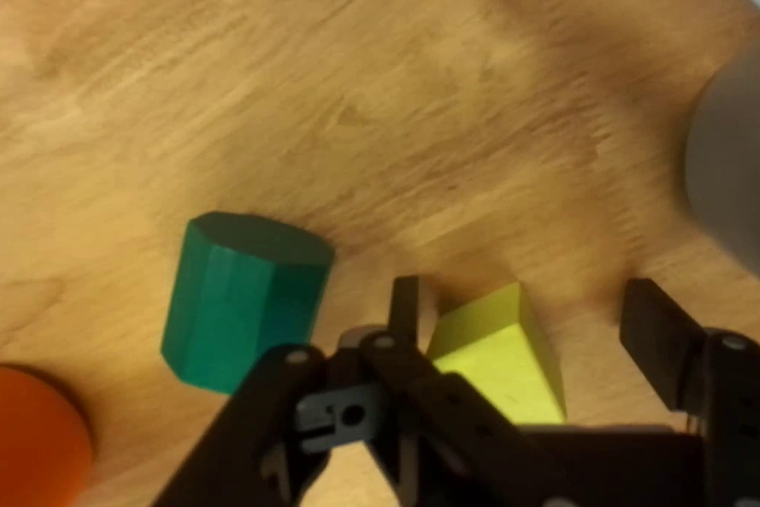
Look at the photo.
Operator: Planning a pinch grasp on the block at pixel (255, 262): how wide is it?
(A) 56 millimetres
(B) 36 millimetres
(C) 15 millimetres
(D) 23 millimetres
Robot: B
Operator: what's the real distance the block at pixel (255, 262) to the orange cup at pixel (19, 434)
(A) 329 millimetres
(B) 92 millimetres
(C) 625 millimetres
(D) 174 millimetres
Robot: B
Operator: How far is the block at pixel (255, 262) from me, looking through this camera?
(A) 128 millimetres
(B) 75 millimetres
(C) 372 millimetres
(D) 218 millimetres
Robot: A
